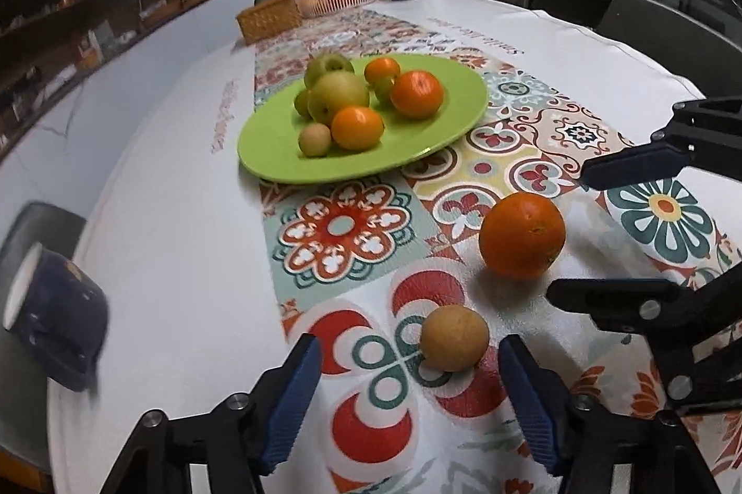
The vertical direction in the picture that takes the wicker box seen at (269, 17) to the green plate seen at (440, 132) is down.
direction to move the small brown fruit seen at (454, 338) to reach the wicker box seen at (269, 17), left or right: left
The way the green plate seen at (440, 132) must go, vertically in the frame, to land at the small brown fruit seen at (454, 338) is down.
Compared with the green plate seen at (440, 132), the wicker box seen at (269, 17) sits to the left in the photo.
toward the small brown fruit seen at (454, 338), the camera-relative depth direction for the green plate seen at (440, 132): closer
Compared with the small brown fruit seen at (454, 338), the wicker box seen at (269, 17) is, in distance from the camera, farther.
